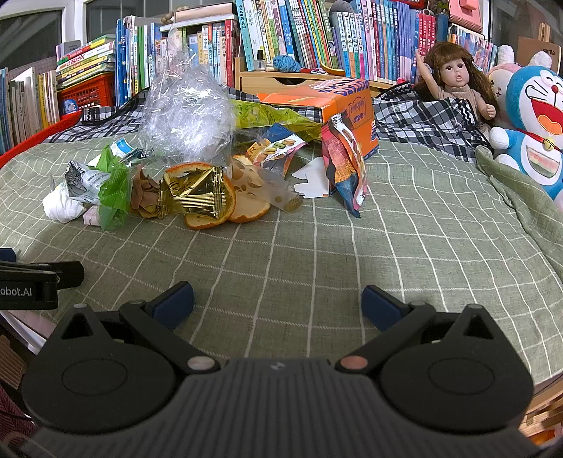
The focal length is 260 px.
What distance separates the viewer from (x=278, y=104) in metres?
0.234

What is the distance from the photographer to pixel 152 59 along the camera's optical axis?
1.817 ft

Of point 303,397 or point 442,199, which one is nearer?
point 303,397

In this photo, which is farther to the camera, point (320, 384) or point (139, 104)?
point (139, 104)

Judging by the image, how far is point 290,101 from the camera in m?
0.230

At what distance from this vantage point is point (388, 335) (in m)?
0.066

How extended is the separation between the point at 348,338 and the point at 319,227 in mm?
100

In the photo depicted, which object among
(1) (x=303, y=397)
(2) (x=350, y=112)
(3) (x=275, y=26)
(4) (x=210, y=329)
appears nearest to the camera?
(1) (x=303, y=397)

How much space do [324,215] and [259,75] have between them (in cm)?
49.8

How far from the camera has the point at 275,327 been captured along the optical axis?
13.7 centimetres

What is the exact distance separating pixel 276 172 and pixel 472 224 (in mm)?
212

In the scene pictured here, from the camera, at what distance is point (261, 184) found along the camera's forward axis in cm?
21.7

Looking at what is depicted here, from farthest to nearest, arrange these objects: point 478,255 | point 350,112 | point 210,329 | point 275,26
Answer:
point 275,26 > point 350,112 > point 478,255 > point 210,329

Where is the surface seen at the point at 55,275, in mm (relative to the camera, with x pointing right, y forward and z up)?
(-139, 117, -32)

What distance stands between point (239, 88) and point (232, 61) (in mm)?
75

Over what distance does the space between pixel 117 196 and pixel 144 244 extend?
0.048m

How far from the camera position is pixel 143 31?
0.498 metres

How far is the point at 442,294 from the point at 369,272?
0.058m

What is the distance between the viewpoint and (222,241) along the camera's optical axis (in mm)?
195

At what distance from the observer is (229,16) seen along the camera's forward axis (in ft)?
1.592

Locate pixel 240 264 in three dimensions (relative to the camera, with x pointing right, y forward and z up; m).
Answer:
(-0.025, 0.175, -0.027)

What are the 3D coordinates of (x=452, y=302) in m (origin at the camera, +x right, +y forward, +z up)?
(0.121, 0.147, -0.054)

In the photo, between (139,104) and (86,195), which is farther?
(139,104)
